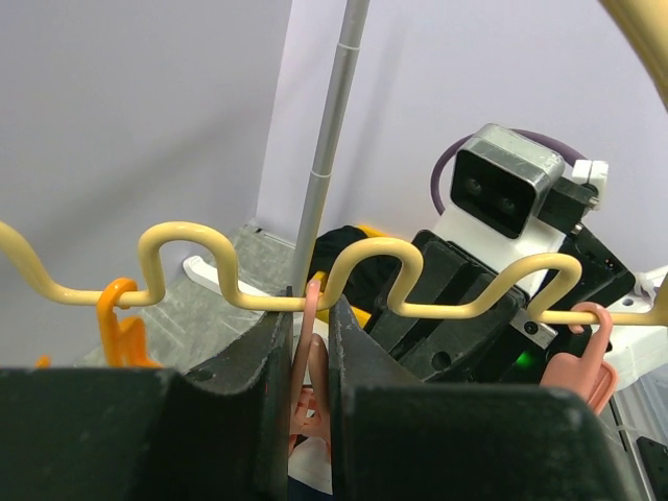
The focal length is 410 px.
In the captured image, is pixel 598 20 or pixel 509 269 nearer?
pixel 509 269

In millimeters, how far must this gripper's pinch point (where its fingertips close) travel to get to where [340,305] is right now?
22

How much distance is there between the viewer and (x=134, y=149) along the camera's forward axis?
453 mm

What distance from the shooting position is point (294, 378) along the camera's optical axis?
11.8cm

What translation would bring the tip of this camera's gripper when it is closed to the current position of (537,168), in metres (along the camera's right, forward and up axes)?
(0.091, 0.020, 0.053)

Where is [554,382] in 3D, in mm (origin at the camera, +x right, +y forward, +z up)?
(86, 157, -50)

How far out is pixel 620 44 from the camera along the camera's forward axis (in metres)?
0.543

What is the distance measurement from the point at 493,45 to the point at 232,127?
408 millimetres

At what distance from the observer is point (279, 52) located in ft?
2.218

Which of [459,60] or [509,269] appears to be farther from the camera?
[459,60]

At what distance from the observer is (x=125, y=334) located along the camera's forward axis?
0.123 m

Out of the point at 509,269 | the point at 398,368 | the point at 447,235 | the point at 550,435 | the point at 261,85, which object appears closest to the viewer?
the point at 550,435

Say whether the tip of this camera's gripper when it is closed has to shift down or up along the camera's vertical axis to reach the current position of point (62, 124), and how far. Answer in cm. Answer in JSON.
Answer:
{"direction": "up", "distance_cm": 13.2}

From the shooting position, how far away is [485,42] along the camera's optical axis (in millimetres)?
592

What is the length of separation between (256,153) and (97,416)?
750 millimetres

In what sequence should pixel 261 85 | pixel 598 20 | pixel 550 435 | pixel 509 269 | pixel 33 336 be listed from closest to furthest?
1. pixel 550 435
2. pixel 509 269
3. pixel 33 336
4. pixel 598 20
5. pixel 261 85

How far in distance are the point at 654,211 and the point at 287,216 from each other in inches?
24.72

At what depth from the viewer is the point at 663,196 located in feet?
2.009

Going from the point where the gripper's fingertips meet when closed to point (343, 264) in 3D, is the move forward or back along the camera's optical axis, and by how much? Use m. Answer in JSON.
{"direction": "back", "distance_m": 0.031}

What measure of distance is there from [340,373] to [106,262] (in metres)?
0.481

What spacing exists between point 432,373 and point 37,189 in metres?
0.372

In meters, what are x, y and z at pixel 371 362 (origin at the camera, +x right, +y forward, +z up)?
(0.008, 0.084, -0.023)

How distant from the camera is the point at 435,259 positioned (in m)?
0.194

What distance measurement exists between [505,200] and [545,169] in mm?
21

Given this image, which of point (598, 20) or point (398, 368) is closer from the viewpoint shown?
point (398, 368)

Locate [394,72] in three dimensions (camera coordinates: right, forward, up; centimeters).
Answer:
(9.8, 64.9, 28.8)

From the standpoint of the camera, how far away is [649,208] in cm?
62.6
